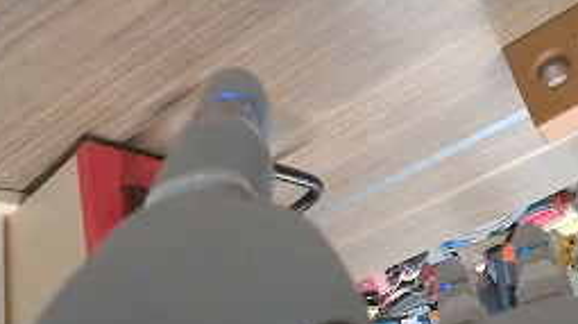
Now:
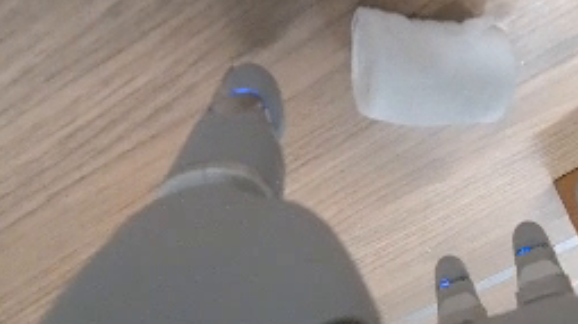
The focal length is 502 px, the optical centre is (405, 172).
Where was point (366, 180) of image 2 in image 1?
[321, 39]
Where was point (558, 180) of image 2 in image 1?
[507, 47]
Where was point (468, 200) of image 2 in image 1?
[421, 65]
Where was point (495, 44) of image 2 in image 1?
out of view
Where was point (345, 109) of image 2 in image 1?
out of view
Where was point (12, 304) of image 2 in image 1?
out of view
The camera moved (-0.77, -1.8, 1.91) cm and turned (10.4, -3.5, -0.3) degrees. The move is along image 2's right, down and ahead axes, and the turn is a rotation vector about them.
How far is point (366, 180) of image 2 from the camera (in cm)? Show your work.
In image 1: (321, 39)
Lens distortion: small, but non-square pixels can throw off triangulation
Depth by eye ≈ 24.3 cm
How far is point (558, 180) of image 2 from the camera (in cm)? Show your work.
In image 1: (507, 47)
Lens distortion: small, but non-square pixels can throw off triangulation
Depth by eye ≈ 29.6 cm
